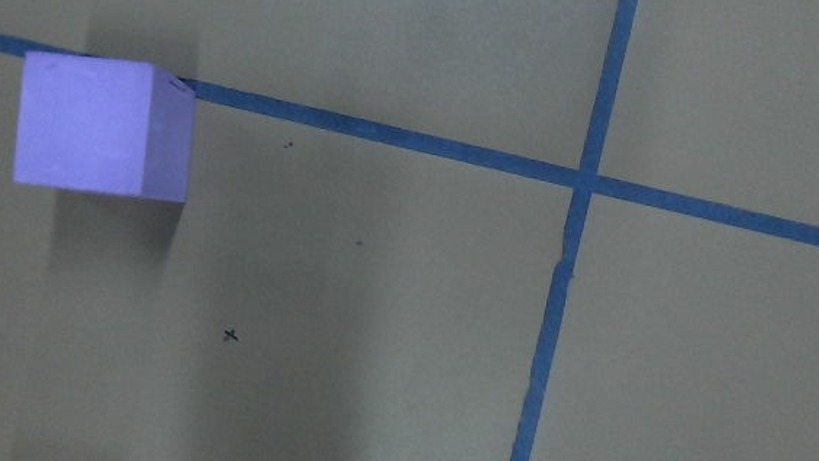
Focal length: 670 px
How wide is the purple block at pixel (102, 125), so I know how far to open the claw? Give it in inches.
3.2 inches

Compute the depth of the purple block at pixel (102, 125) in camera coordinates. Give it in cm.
30.2 centimeters

